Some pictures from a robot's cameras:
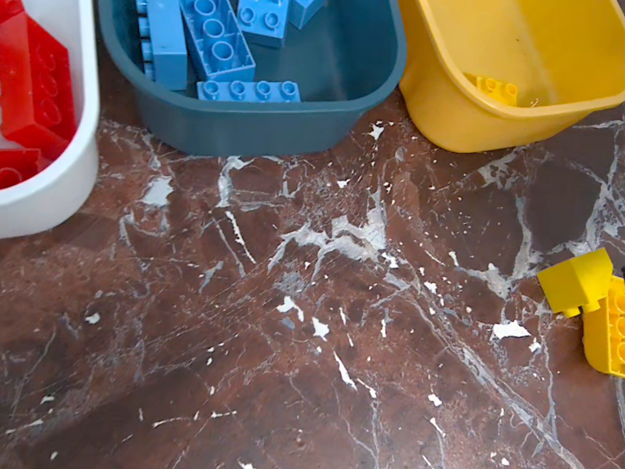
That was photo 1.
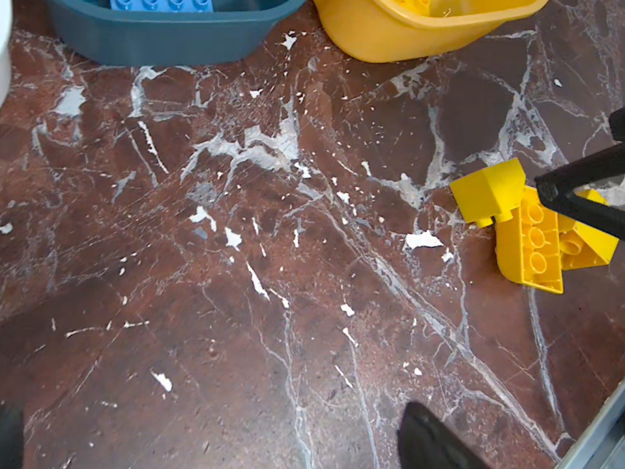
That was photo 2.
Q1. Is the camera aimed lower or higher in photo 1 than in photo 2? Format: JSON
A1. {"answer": "higher"}

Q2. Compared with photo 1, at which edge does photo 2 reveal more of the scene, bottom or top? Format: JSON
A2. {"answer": "bottom"}

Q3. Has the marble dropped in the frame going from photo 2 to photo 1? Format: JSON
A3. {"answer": "yes"}

